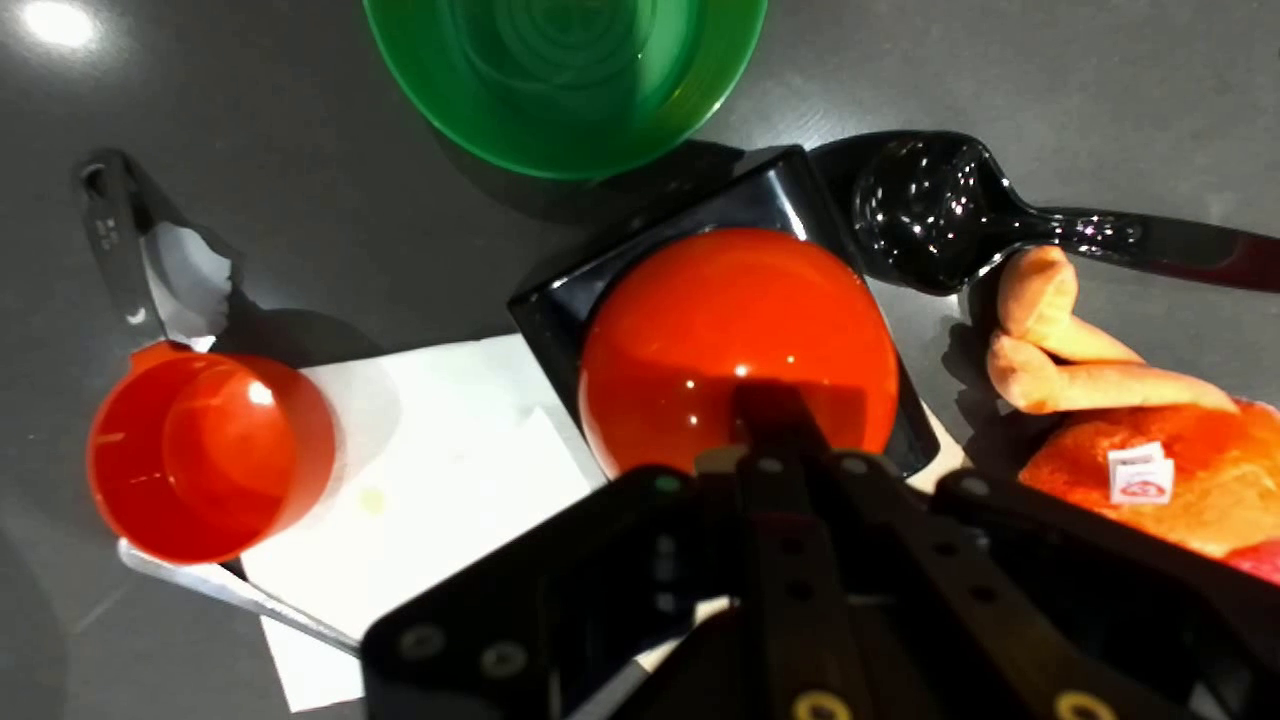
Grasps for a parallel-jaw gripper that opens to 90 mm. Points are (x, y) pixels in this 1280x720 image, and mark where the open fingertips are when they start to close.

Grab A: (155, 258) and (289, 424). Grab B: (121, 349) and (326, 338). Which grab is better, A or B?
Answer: B

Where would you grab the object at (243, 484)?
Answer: [[117, 377], [333, 355]]

